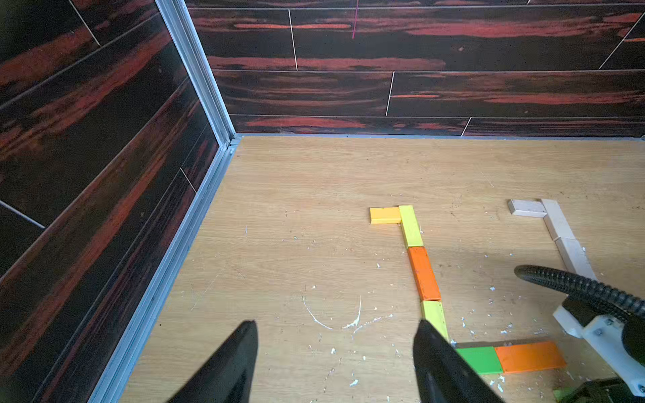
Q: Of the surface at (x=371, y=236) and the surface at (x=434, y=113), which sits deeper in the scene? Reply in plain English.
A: The surface at (x=434, y=113) is more distant.
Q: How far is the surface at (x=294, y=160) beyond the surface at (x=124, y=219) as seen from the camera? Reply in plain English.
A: 20cm behind.
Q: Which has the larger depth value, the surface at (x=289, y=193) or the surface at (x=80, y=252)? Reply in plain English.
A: That would be the surface at (x=289, y=193).
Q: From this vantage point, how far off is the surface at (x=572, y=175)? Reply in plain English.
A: 52cm or so.
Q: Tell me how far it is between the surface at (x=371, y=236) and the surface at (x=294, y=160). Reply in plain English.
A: Approximately 27cm.
